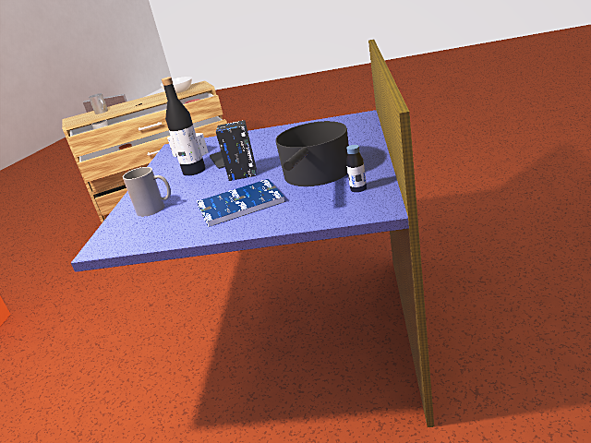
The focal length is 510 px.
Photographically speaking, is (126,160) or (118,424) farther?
(126,160)

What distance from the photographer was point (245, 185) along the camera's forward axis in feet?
4.661

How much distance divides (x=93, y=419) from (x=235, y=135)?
3.527ft

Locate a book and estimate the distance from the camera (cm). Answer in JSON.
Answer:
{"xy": [239, 202], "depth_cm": 133.1}

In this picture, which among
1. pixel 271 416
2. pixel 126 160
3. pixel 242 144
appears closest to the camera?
pixel 242 144

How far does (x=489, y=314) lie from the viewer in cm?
180.4

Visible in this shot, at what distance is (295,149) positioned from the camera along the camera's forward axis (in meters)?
1.333

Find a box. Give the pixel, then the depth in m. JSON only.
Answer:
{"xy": [236, 150], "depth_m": 1.474}

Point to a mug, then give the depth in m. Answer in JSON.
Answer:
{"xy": [145, 191], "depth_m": 1.373}

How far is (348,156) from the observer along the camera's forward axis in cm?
126.3

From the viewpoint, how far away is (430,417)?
1.428 meters

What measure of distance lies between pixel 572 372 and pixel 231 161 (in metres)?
1.196

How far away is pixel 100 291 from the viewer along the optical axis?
2.425 metres

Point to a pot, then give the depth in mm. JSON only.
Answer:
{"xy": [317, 158], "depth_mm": 1334}

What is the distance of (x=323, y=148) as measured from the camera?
1.324 metres

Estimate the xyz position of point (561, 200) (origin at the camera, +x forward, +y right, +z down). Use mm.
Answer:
(2376, 1244, -97)

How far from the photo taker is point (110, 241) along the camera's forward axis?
4.294ft

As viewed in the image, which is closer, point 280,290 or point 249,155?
point 249,155

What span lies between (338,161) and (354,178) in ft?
0.345

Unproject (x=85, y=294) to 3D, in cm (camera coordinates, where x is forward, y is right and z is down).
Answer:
(242.0, -99.9, 34.9)

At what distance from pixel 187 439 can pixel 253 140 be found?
1.005m
